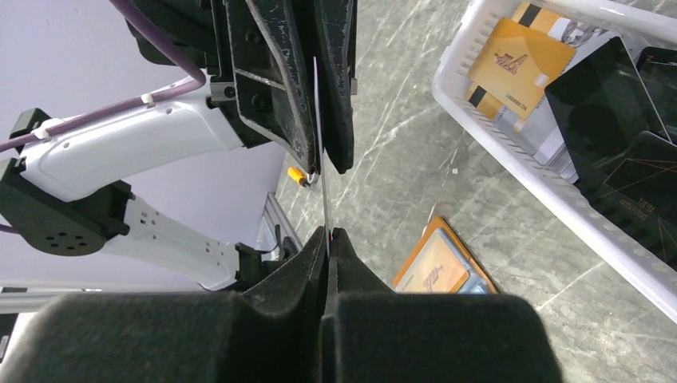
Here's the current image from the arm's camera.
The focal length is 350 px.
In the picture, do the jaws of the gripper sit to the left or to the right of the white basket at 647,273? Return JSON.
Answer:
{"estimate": "left"}
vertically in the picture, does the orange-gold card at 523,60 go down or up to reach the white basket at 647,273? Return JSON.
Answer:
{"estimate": "down"}
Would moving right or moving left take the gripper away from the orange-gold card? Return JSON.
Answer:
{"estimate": "left"}
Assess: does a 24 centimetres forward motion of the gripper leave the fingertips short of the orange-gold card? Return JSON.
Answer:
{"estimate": false}
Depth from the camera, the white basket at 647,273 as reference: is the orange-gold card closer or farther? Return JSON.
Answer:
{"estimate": "farther"}
